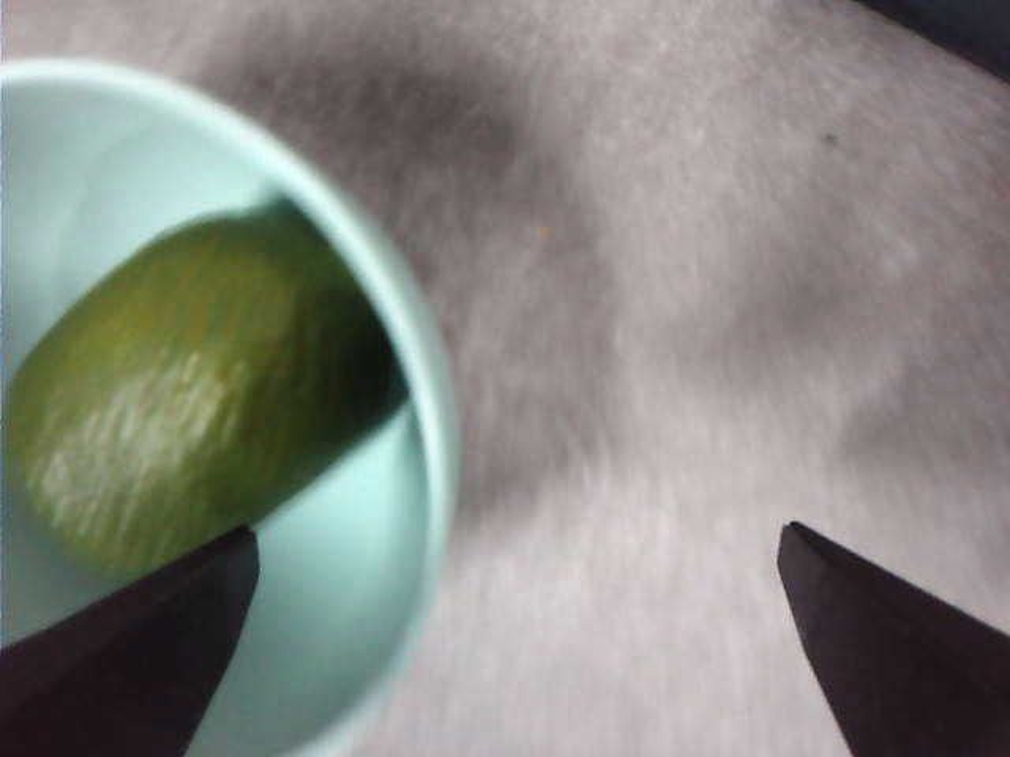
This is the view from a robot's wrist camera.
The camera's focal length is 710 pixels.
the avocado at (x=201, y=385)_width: 6.3 centimeters
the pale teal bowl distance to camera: 12.3 centimeters
